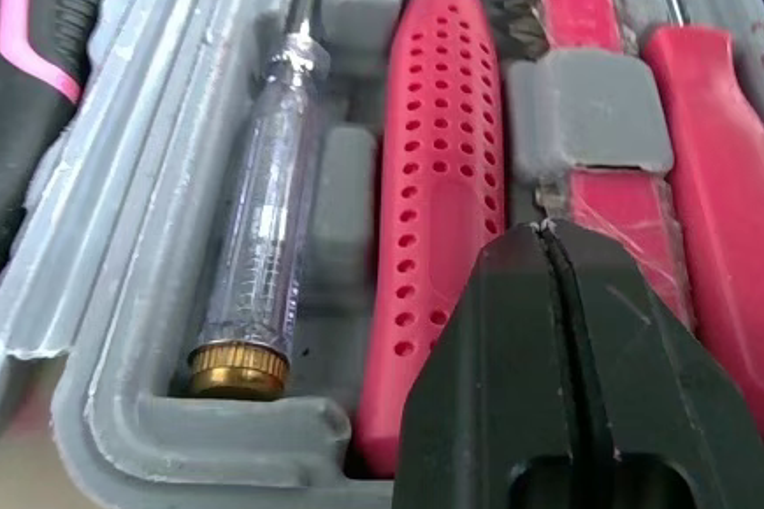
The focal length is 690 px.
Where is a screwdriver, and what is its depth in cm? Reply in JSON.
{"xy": [763, 309], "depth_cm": 10.0}
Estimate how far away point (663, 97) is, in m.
0.131
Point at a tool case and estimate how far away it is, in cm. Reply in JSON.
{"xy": [102, 286], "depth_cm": 8.8}
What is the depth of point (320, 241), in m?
0.105
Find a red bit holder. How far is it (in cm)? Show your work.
Location: (443, 146)
Edges: (383, 165), (502, 176)
Size in pixels = sqrt((502 - 383)^2 + (176 - 165)^2) = 120 px
Real size ≈ 2.0 cm
Distance from the camera = focal length * real size / size in pixels = 690 * 2.0 / 120 = 11.5 cm
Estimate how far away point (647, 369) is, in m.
0.063
